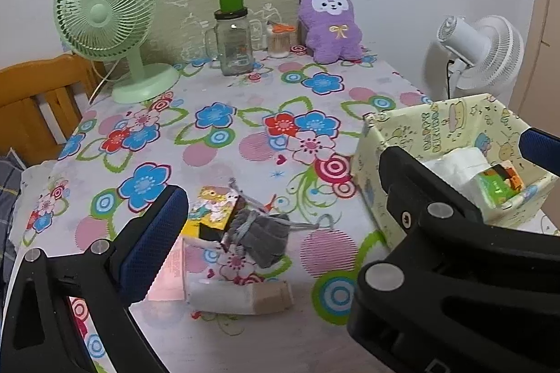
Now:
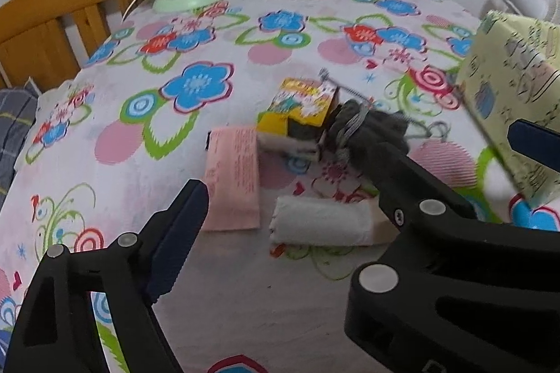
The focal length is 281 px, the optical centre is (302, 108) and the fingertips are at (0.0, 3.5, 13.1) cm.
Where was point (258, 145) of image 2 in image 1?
[184, 241]
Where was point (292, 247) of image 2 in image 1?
[204, 313]
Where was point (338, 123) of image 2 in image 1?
[232, 229]
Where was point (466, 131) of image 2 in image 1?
[355, 218]
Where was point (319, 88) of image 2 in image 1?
[226, 196]
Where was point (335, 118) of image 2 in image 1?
[232, 223]
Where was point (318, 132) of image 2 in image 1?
[221, 234]
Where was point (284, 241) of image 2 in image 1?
[198, 310]
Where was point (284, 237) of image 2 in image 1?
[196, 307]
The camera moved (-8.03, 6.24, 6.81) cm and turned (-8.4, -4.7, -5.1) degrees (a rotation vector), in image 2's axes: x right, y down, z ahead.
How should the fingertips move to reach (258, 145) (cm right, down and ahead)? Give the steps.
Same point in image 1: (184, 241)
Lens distortion: too large to triangulate
Depth by eye ≈ 21.6 cm
Right of the camera = (x - centre x) × depth / focal length = (258 - 302) × 21.6 / 281 = -3.4 cm
Down from the camera = (y - centre y) × depth / focal length = (145 - 108) × 21.6 / 281 = 2.8 cm
From the fingertips = (right, down, depth) - fingertips = (-3.4, 2.8, 21.6) - (0.0, 3.5, 13.1) = (-3.4, -0.7, 8.5) cm
Is that point where the fingertips would close? no
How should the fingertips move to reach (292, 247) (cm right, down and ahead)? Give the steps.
Same point in image 1: (204, 313)
Lens distortion: too large to triangulate
Depth by eye ≈ 15.8 cm
Right of the camera ≈ -0.6 cm
Down from the camera ≈ 8.6 cm
From the fingertips = (right, down, depth) - fingertips = (-0.6, 8.6, 15.8) - (0.0, 3.5, 13.1) = (-0.6, 5.1, 2.7) cm
Is that point where the fingertips would close? no
